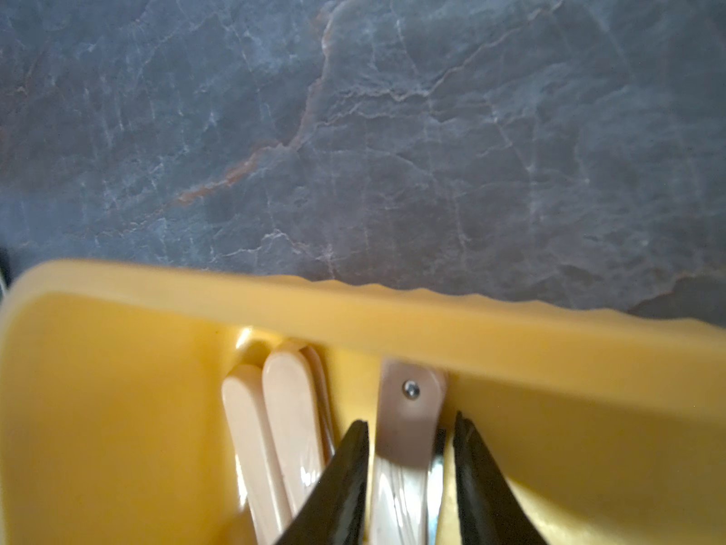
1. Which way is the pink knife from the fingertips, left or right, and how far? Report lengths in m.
0.001 m to the left
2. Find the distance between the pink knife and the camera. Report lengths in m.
0.087 m
